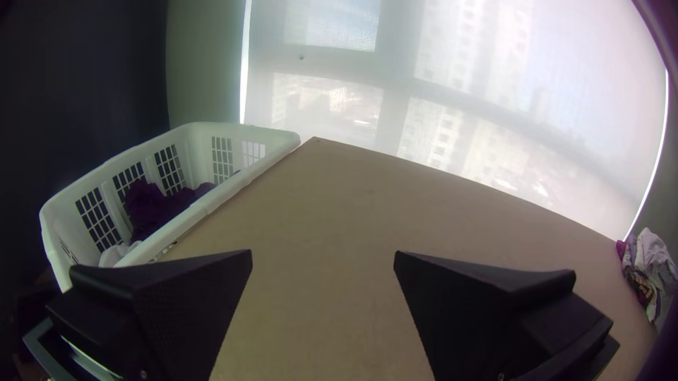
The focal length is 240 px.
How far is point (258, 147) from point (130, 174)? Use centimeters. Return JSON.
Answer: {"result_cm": 36}
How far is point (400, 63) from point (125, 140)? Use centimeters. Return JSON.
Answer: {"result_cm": 121}
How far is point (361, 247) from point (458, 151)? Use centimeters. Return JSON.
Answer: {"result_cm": 60}
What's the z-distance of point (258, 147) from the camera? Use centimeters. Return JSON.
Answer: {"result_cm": 61}
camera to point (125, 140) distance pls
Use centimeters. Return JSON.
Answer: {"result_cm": 87}
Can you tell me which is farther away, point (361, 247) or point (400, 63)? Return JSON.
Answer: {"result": "point (400, 63)"}
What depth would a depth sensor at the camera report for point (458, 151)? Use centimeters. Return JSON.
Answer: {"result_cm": 69}
